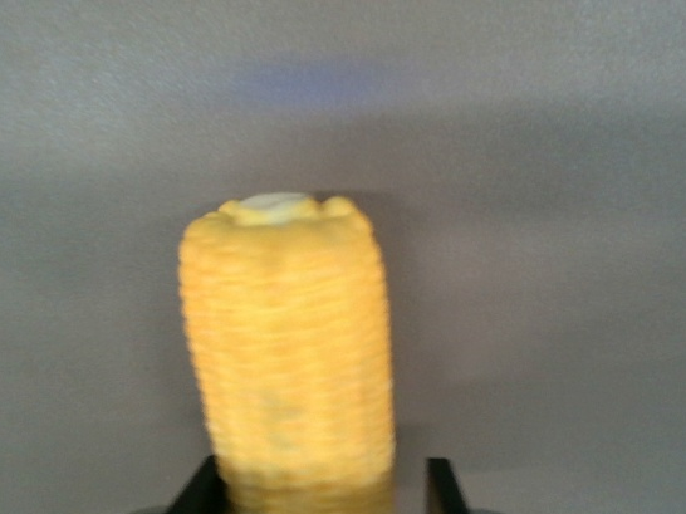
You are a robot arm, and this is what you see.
Operator: What is the two-direction offset between the gripper axis and the corn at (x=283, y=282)?
Robot: Lining up the fingers on the corn means moving them 0.7 cm left and 7.1 cm up.
Operator: How far away does the corn sit from the point where this was shot?
Robot: The estimated depth of the corn from the camera is 10.4 cm.
